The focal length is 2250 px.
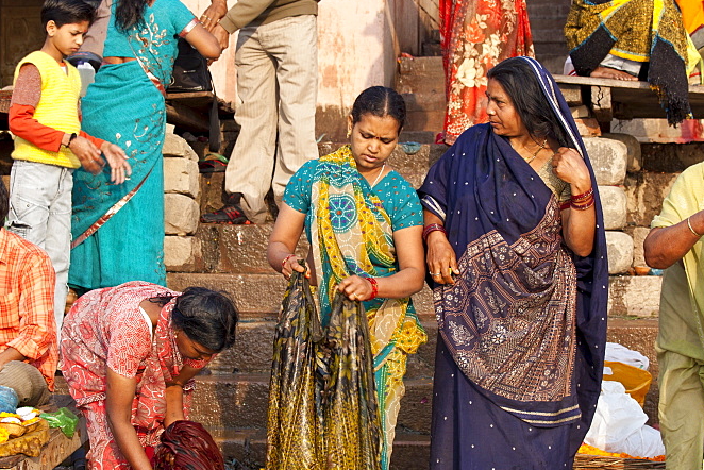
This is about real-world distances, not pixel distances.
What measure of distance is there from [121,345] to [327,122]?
8992mm

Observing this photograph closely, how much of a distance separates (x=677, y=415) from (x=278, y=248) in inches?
73.2

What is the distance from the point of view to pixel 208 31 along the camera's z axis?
13.3m

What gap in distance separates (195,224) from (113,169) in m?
2.91

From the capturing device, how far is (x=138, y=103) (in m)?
12.3

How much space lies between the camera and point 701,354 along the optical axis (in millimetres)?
9372

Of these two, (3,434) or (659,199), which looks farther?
(659,199)

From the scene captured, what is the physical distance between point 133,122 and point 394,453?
2.38m

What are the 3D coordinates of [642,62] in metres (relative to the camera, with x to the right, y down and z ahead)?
(1.86, -1.11, 14.44)

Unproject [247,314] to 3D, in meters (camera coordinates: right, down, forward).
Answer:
(-0.65, 0.49, 13.87)

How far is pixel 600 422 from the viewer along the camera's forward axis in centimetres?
1073

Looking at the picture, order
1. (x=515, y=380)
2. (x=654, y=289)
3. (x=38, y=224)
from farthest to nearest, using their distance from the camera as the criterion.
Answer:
(x=654, y=289) > (x=38, y=224) > (x=515, y=380)

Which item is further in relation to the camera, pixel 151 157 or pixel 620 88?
pixel 620 88

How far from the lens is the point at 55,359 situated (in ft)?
34.6

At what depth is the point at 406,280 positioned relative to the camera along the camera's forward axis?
8826 mm

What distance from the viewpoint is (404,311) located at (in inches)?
366

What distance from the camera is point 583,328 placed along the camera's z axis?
9.19 m

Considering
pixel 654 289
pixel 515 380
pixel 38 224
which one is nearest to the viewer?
pixel 515 380

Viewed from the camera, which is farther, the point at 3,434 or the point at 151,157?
the point at 151,157

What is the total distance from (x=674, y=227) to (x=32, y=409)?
9.20ft

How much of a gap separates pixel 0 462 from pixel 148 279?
10.8 ft

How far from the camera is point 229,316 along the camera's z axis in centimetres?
886

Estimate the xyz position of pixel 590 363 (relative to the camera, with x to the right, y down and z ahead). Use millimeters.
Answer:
(986, 529, 9278)
